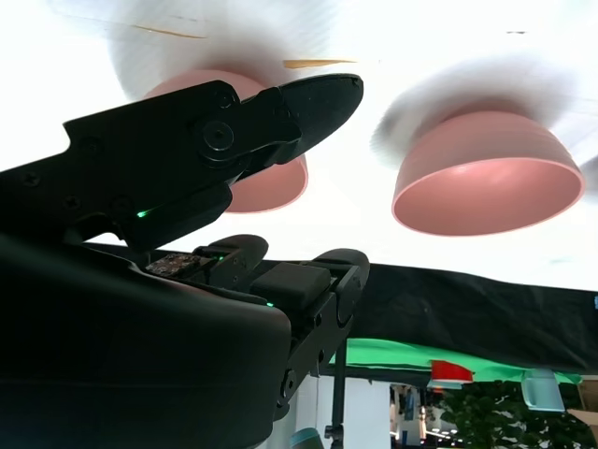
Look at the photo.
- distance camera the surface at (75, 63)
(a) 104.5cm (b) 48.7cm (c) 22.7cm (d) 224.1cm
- c
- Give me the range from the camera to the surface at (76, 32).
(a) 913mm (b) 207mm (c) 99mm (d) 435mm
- b
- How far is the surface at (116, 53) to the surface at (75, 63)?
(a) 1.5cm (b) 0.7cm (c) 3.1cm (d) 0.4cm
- c
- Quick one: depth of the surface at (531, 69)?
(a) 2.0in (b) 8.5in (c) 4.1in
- b
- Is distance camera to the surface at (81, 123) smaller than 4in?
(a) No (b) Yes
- b
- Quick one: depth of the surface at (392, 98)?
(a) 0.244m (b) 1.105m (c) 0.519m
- a
